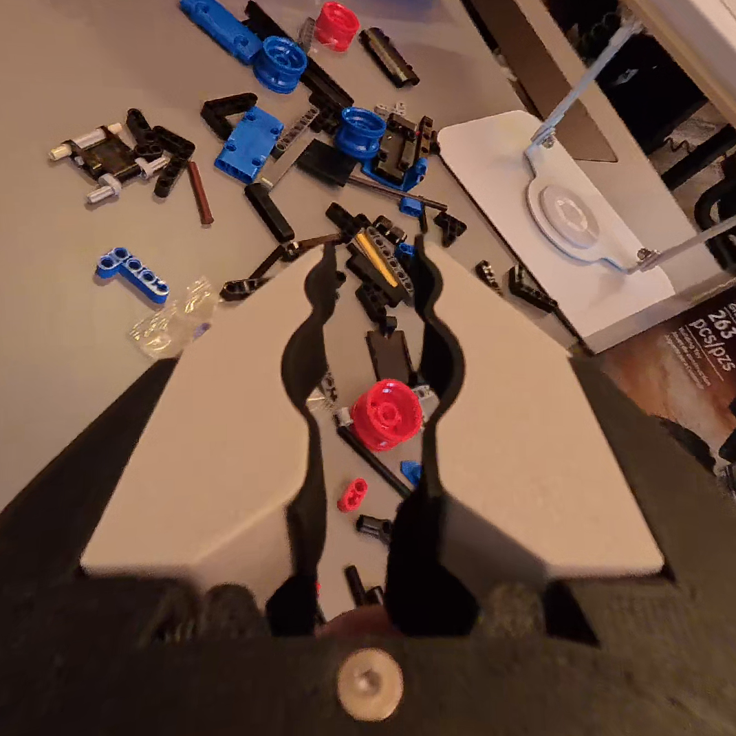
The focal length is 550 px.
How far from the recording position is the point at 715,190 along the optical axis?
4.197 feet

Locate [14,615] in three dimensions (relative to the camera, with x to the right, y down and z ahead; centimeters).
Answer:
(-3.7, 2.5, 6.2)

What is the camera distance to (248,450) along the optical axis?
0.079 metres

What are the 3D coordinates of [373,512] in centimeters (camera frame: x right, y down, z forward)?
(0.3, 6.3, 26.8)

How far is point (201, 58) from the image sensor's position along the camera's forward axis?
0.329 meters

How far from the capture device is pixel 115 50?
0.299 m

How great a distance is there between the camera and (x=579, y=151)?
0.524 meters

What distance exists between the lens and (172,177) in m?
0.276

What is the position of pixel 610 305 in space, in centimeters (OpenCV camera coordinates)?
(19.2, -5.4, 42.9)

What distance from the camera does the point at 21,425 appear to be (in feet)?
0.696

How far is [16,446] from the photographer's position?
0.209 meters

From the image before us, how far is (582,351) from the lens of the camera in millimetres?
342
